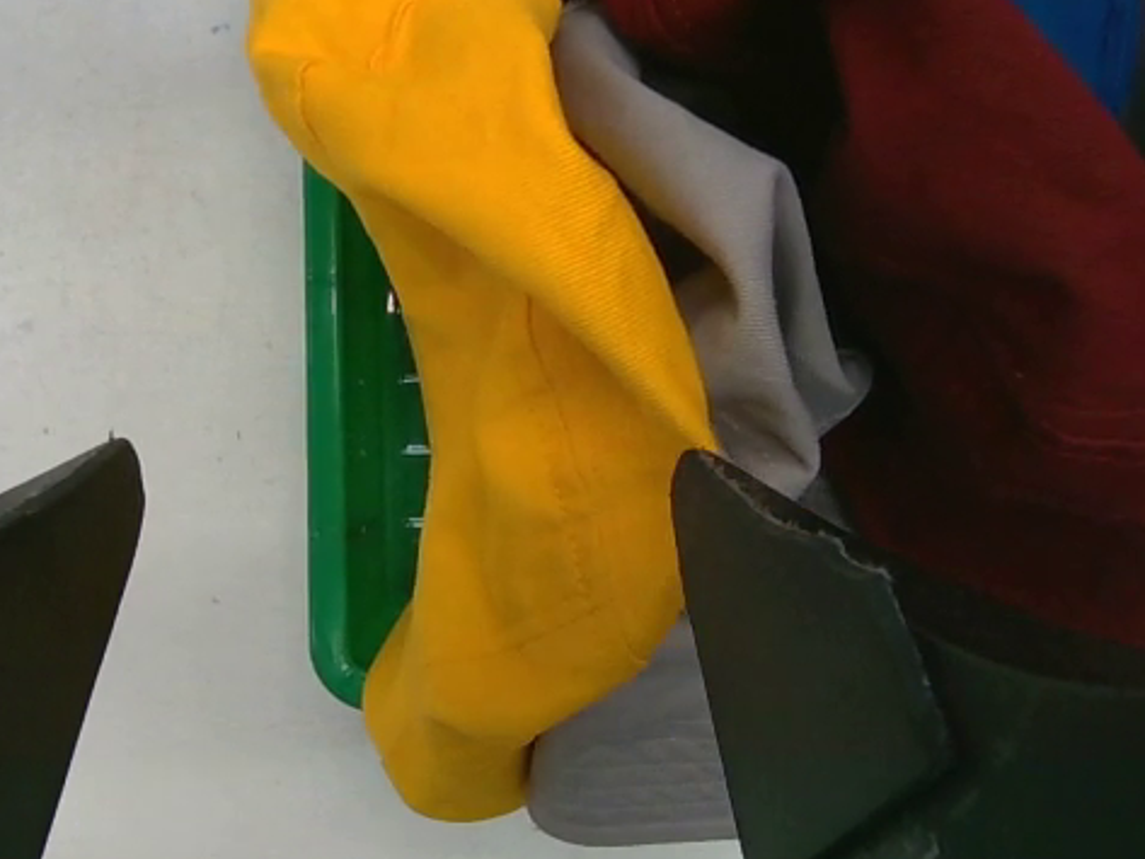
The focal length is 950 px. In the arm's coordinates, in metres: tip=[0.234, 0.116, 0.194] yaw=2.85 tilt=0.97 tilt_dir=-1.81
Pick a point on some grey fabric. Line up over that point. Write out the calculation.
Grey fabric: at (628, 775)
Going straight down, the gripper lands at: (431, 465)
Gap right in the image ≈ 0.043 m
Gap up in the image ≈ -0.074 m
Image right, in the arm's axes = (cos(yaw), sin(yaw)) = (cos(2.85), sin(2.85)) = (-0.958, 0.287)
Image up, in the arm's axes = (-sin(yaw), cos(yaw)) = (-0.287, -0.958)
Move = gap right · image right + gap up · image up = 0.043 · (-0.958, 0.287) + (-0.074) · (-0.287, -0.958) = (-0.020, 0.083) m
Goal = tip + move = (0.234, 0.116) + (-0.020, 0.083) = (0.214, 0.199) m
Length of the move = √((-0.020)² + 0.083²) = 0.085 m
Lined up before the move (within 0.02 m)? 0.085 ≥ 0.02, so no
